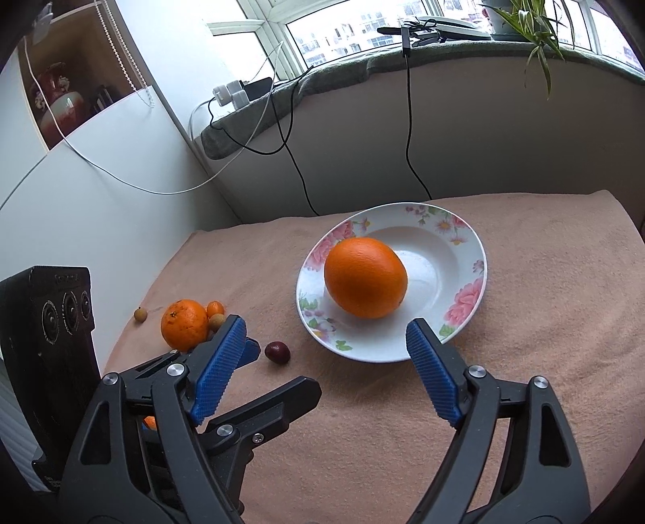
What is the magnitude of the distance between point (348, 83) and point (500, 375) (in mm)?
432

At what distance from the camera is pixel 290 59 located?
2.963 feet

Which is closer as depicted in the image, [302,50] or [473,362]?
[473,362]

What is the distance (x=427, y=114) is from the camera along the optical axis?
331mm

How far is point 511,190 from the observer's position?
361 millimetres

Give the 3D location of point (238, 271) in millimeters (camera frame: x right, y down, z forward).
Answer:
(-130, 25, 362)

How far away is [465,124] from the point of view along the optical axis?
31.8 centimetres

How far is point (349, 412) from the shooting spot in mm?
166

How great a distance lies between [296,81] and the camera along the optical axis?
1.191 ft

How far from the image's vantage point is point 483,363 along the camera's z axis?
0.149 m

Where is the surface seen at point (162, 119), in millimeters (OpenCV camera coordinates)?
(-395, -331, 444)

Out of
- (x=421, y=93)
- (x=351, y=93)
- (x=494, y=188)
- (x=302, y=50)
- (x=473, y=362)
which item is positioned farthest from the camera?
(x=302, y=50)

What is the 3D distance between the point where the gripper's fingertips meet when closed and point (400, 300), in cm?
9.3

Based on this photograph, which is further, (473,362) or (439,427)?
(473,362)

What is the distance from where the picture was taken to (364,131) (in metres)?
0.388

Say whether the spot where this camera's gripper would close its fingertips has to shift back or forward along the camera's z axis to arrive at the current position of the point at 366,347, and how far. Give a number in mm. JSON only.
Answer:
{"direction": "forward", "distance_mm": 50}

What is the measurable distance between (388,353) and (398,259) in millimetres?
78

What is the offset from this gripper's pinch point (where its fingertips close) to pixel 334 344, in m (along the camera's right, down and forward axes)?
(0.007, 0.034, 0.058)

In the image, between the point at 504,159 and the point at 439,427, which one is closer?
the point at 439,427

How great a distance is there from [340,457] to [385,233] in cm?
22.7

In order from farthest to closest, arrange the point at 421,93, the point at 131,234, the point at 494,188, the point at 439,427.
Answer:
the point at 131,234
the point at 494,188
the point at 421,93
the point at 439,427

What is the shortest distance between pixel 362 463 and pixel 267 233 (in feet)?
1.152

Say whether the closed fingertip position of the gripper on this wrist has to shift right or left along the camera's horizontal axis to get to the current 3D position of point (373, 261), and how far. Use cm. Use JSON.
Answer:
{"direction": "right", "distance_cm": 3.7}

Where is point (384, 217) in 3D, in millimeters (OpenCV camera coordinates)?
(68, -42, 275)

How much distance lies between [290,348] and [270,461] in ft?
0.380

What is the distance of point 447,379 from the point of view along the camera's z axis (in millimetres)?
69

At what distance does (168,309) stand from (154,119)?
1.524 ft
